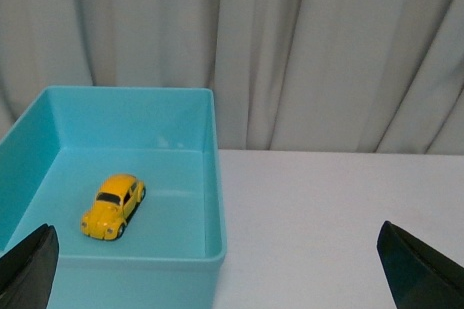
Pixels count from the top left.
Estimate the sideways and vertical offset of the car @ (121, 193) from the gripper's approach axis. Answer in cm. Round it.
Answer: left: 7 centimetres and down: 20 centimetres
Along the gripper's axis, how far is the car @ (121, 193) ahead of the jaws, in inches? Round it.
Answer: ~11 inches
